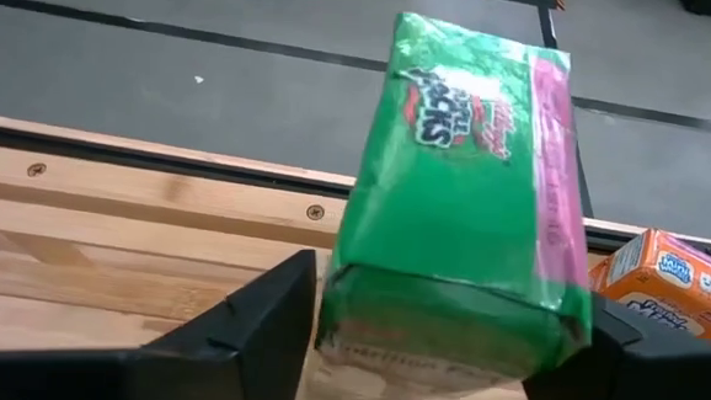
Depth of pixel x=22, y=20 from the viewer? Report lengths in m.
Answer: I'd say 1.80 metres.
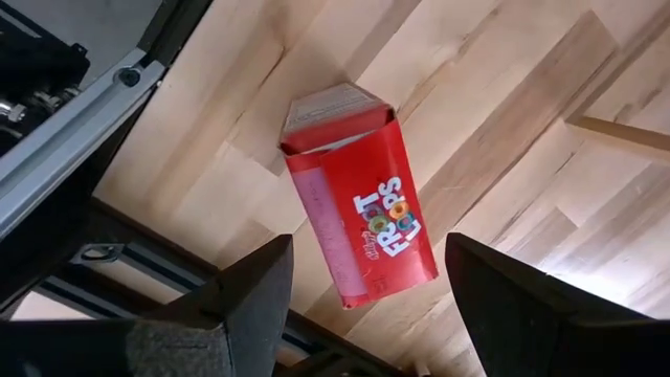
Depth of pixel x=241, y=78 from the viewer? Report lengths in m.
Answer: I'd say 0.21 metres.
